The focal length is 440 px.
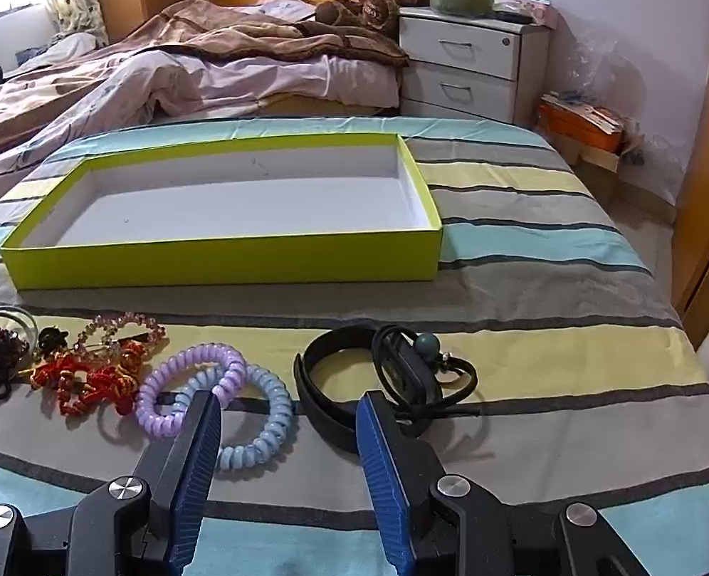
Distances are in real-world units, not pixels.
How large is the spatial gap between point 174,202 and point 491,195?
0.825 feet

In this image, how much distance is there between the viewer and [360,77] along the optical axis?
1.17 metres

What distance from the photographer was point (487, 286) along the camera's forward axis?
248mm

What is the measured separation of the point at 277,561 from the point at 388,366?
9.7 centimetres

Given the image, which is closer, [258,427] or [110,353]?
[258,427]

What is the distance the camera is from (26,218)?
249 millimetres

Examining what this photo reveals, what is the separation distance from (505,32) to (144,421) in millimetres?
1267

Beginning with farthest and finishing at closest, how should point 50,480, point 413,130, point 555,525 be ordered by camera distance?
point 413,130, point 50,480, point 555,525

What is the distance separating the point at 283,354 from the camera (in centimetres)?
20.8

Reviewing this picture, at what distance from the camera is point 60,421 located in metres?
0.17

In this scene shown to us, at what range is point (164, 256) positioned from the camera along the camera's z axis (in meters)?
0.23

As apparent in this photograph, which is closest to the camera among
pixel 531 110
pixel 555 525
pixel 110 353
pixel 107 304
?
pixel 555 525

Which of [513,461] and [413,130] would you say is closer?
[513,461]

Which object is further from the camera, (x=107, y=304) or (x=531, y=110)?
(x=531, y=110)

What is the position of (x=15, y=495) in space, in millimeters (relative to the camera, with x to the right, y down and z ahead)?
(-143, 92, 132)

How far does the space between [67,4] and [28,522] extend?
3158 millimetres

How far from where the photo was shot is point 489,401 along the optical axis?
7.46 inches

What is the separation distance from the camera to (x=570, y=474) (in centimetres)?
15.8

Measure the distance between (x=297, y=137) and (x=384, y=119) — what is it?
0.14 metres

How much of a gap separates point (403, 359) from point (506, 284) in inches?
3.85

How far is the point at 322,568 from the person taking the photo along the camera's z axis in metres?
0.13

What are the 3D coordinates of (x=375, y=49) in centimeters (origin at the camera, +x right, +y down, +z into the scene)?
(8.7, -72.4, 120.1)

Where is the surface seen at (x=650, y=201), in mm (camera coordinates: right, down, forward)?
(1129, -320, 1348)
